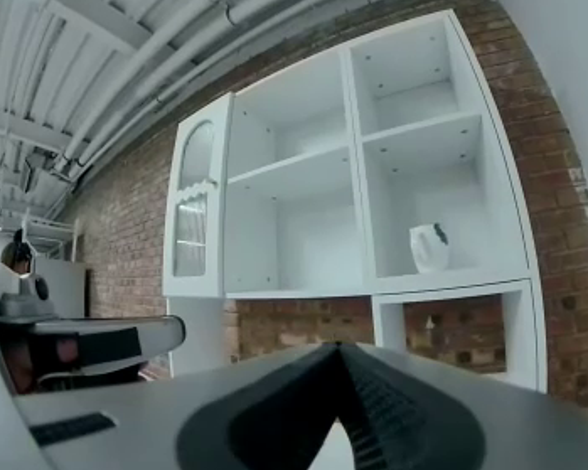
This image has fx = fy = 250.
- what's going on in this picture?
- a robot gripper is in front of a white cabinet with open shelves and a white mug in it, set against a brick wall under a ceiling with exposed pipes.
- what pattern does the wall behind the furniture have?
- reddish-brown brick
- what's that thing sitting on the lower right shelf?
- a white mug with a dark patch
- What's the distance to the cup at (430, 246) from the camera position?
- 441 mm
